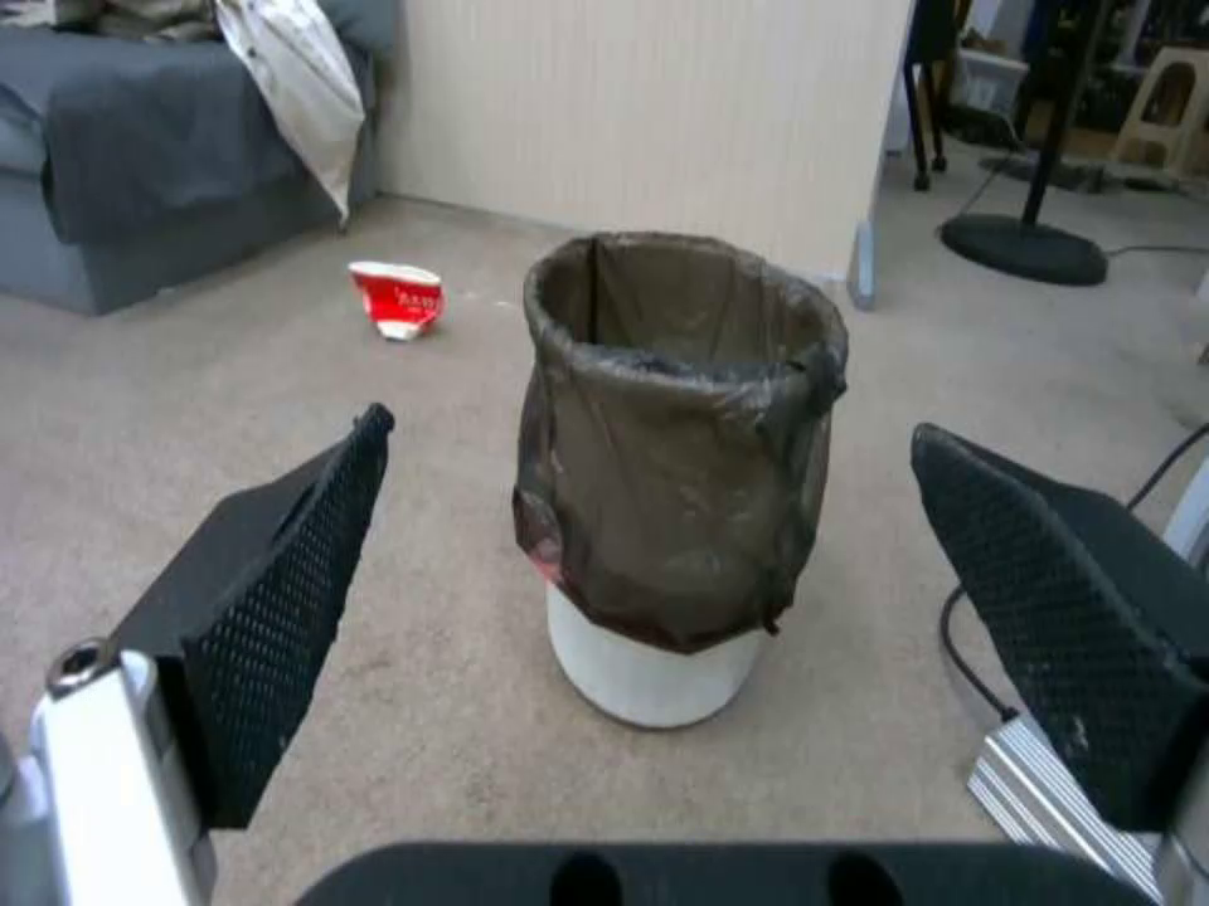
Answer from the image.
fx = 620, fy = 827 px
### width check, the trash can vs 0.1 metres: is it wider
Yes

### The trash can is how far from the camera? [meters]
0.388 metres

